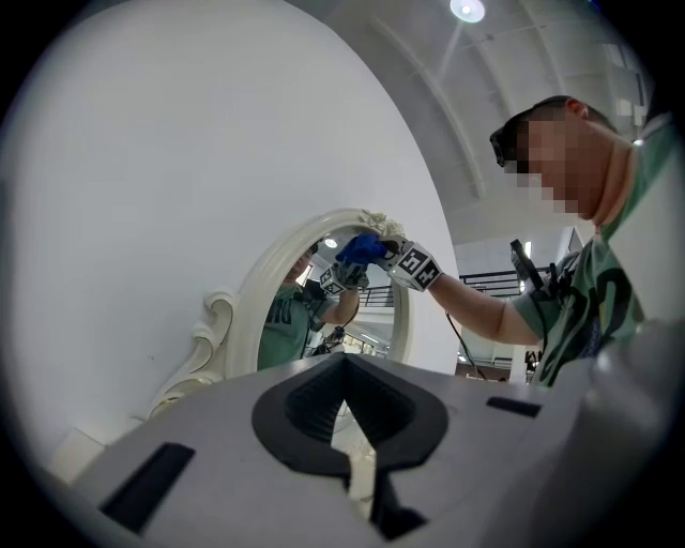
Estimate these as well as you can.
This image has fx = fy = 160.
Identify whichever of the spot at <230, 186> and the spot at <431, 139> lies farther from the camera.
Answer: The spot at <431, 139>.
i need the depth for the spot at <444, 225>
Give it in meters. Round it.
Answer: Approximately 1.29 m.
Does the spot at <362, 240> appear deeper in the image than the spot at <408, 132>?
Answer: No.
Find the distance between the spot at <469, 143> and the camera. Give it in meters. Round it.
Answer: Approximately 2.85 m.
